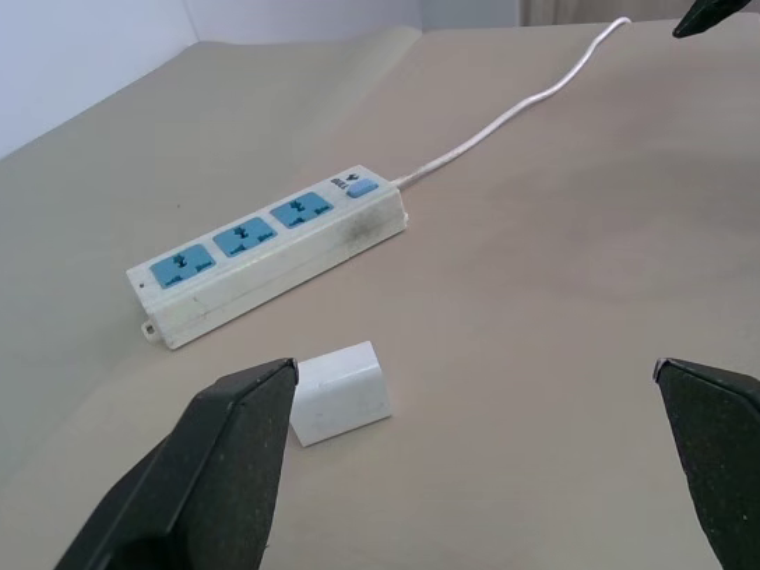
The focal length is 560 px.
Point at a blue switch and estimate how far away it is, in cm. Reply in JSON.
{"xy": [362, 187], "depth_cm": 36.1}
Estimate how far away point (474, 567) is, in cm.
20.0
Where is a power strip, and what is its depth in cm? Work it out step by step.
Position in the image: (220, 275)
Opposite edges: (146, 311), (398, 192)
Size in pixels = sqrt((398 - 146)^2 + (311 - 192)^2) = 279 px
True size ≈ 16.8 cm
Depth = focal length * true size / size in pixels = 560 * 16.8 / 279 = 33.7 cm
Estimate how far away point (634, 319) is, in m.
0.28
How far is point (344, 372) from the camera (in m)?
0.24
